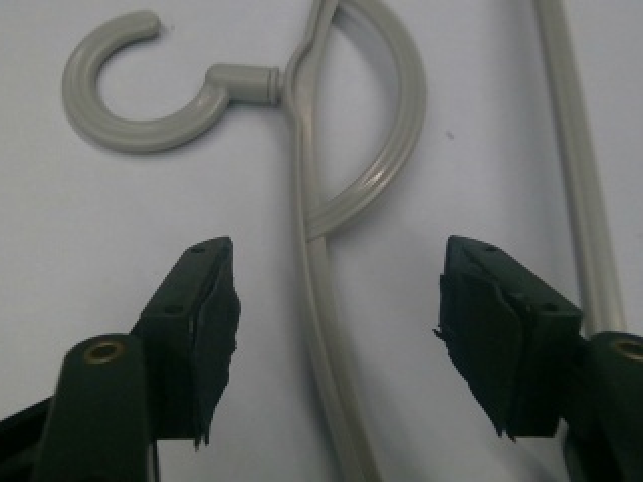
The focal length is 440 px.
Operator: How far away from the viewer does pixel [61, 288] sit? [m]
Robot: 0.135 metres
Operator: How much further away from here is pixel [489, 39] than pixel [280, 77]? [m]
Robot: 0.026 metres
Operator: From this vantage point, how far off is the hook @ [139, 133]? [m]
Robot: 0.157 metres
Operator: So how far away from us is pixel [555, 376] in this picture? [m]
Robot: 0.072 metres
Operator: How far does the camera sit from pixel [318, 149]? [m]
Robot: 0.166 metres
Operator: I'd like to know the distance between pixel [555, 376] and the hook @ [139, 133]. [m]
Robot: 0.148 metres
